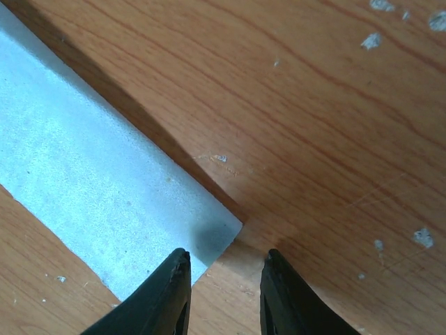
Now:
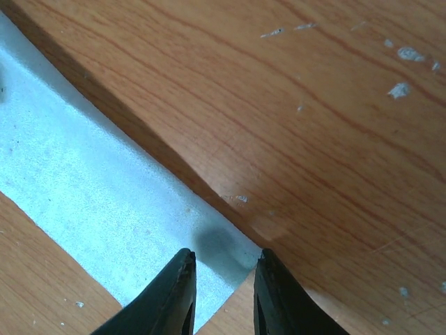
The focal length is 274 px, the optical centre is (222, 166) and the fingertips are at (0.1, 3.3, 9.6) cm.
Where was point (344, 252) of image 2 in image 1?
[322, 207]
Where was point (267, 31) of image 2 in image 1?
out of view
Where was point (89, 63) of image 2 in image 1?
[66, 25]
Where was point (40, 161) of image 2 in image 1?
[19, 132]
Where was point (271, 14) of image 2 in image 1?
out of view
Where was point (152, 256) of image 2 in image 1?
[133, 228]
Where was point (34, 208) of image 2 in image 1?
[12, 181]
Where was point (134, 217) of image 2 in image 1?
[115, 188]
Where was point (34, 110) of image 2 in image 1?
[11, 78]
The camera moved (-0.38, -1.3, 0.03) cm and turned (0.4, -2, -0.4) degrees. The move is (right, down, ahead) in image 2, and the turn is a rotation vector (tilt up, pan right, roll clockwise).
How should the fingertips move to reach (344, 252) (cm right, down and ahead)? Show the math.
In image 1: (322, 207)
Lens distortion: small
Without the rotation = (322, 207) rotated by (-0.4, 2, 0.4) degrees = (333, 210)
Disparity in y = 210 - 252 = -42 px
Pixels from centre = 210 - 166 = 44 px
Depth = (focal length * move down - pixels from centre * move ahead) / disparity = (274 * (-1.3) - 44 * 0.03) / (-42) = (-356.2 - 1.32) / (-42) = -357.52 / (-42) = 8.5 cm
Right of the camera = (x - centre x) * depth / focal length = (344 - 222) * 8.5 / 274 = 3.8 cm
Down from the camera = (y - centre y) * depth / focal length = (252 - 166) * 8.5 / 274 = 2.7 cm
Offset = (right, down, depth) - fingertips = (3.8, 2.7, 8.5) - (0.1, 3.3, 9.6) = (3.7, -0.6, -1.1) cm
Between the fingers? maybe
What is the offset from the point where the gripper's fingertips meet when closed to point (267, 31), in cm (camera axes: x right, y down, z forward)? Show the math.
In image 1: out of view, so can't triangulate
Depth ~ 8.0 cm
Right of the camera = (x - centre x) * depth / focal length = (267 - 222) * 8.0 / 274 = 1.3 cm
Down from the camera = (y - centre y) * depth / focal length = (31 - 166) * 8.0 / 274 = -3.9 cm
Offset = (right, down, depth) - fingertips = (1.3, -3.9, 8.0) - (0.1, 3.3, 9.6) = (1.2, -7.2, -1.6) cm
Between the fingers? no
